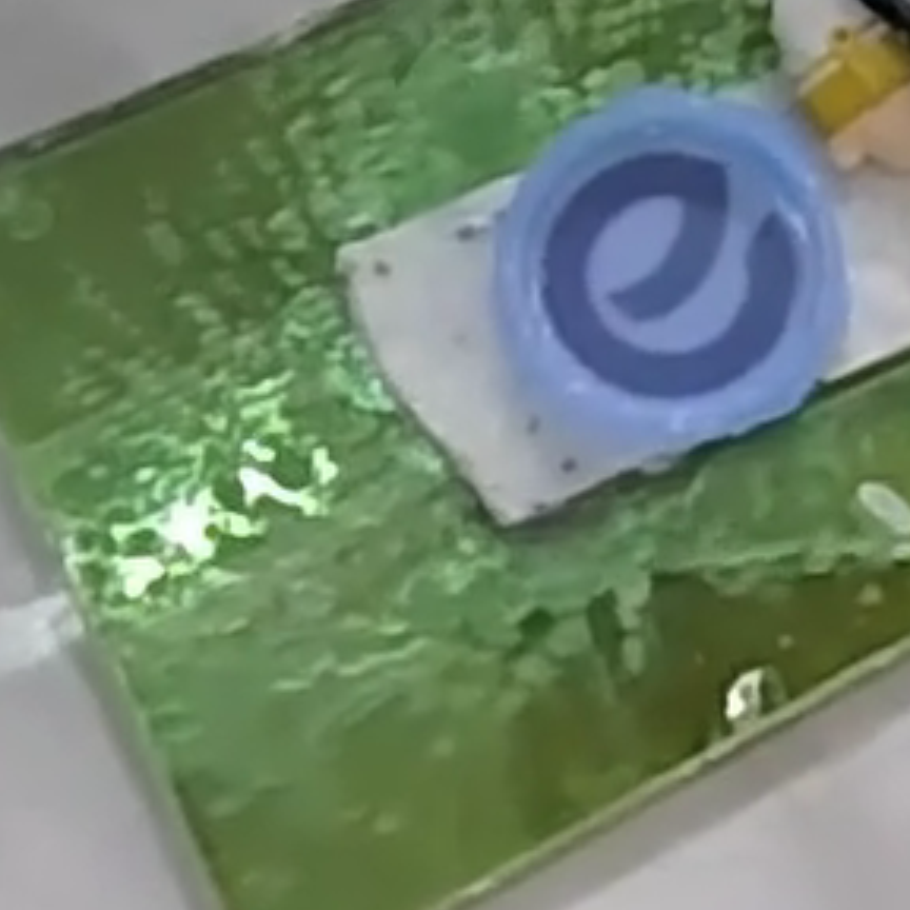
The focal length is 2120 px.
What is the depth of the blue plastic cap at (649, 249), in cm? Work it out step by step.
Endpoints: (671, 87), (671, 457)
True span ≈ 2.9 cm
Span in the image = 457 - 87 = 370 px
Distance = focal length · true span / span in the image = 2120 · 2.9 / 370 = 16.6 cm
